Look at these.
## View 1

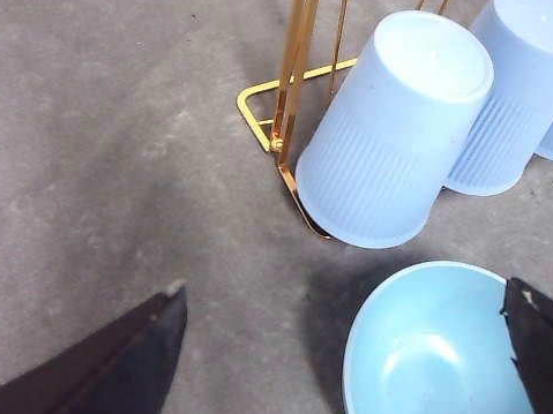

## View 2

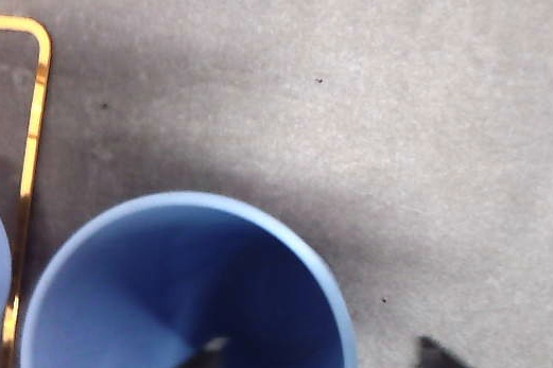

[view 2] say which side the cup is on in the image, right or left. Left
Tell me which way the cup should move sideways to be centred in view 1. Left
